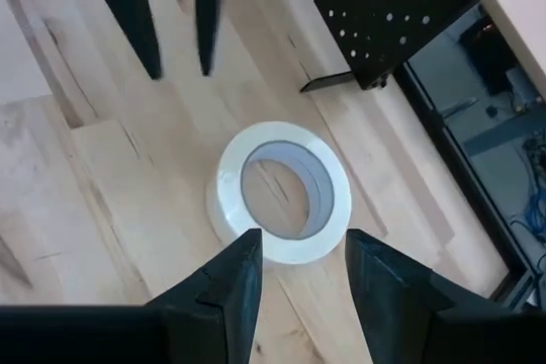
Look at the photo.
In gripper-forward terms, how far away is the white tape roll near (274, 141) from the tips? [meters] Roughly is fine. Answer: 0.16 meters.
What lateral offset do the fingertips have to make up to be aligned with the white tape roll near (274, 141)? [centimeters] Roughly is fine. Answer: Left 1 centimeter.
